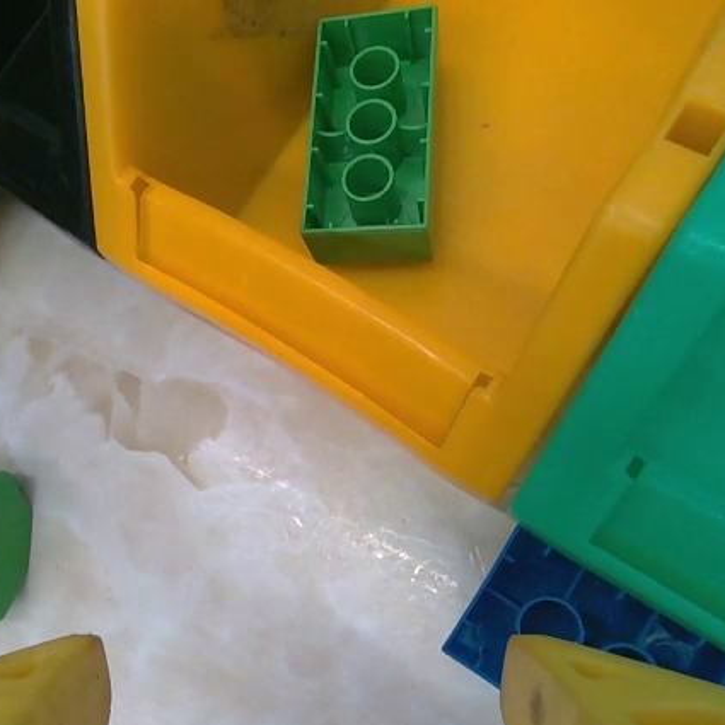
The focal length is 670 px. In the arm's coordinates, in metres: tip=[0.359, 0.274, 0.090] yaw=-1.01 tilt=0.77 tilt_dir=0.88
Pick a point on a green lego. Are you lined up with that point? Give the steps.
Green lego: at (367, 174)
Where the gripper would land if lowered vertically: (396, 641)
Error right in the image ~ 0.002 m
Error up in the image ~ 0.116 m
Image right, in the arm's axes = (cos(yaw), sin(yaw)) = (cos(-1.01), sin(-1.01)) = (0.532, -0.847)
Image up, in the arm's axes = (-sin(yaw), cos(yaw)) = (0.847, 0.532)
Move = error right * image right + error up * image up = 0.002 * (0.532, -0.847) + 0.116 * (0.847, 0.532) = (0.099, 0.060) m
New position = tip + move = (0.359, 0.274) + (0.099, 0.060) = (0.458, 0.334) m
Length of the move = sqrt(0.099**2 + 0.060**2) = 0.116 m
Lined up (within 0.02 m)? 0.116 >= 0.02, so no
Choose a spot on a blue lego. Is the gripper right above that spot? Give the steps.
Blue lego: at (534, 592)
Where the gripper would land if lowered vertically: (396, 641)
Error right in the image ~ 0.033 m
Error up in the image ~ 0.011 m
Image right, in the arm's axes = (cos(yaw), sin(yaw)) = (cos(-1.01), sin(-1.01)) = (0.532, -0.847)
Image up, in the arm's axes = (-sin(yaw), cos(yaw)) = (0.847, 0.532)
Move = error right * image right + error up * image up = 0.033 * (0.532, -0.847) + 0.011 * (0.847, 0.532) = (0.027, -0.022) m
New position = tip + move = (0.359, 0.274) + (0.027, -0.022) = (0.386, 0.252) m
Length of the move = sqrt(0.027**2 + (-0.022)**2) = 0.035 m
Lined up (within 0.02 m)? 0.035 >= 0.02, so no
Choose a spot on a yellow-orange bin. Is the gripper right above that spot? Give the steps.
Yellow-orange bin: at (587, 115)
Where the gripper would land if lowered vertically: (396, 641)
Error right in the image ~ 0.058 m
Error up in the image ~ 0.134 m
Image right, in the arm's axes = (cos(yaw), sin(yaw)) = (cos(-1.01), sin(-1.01)) = (0.532, -0.847)
Image up, in the arm's axes = (-sin(yaw), cos(yaw)) = (0.847, 0.532)
Move = error right * image right + error up * image up = 0.058 * (0.532, -0.847) + 0.134 * (0.847, 0.532) = (0.144, 0.022) m
New position = tip + move = (0.359, 0.274) + (0.144, 0.022) = (0.503, 0.296) m
Length of the move = sqrt(0.144**2 + 0.022**2) = 0.146 m
Lined up (within 0.02 m)? 0.146 >= 0.02, so no
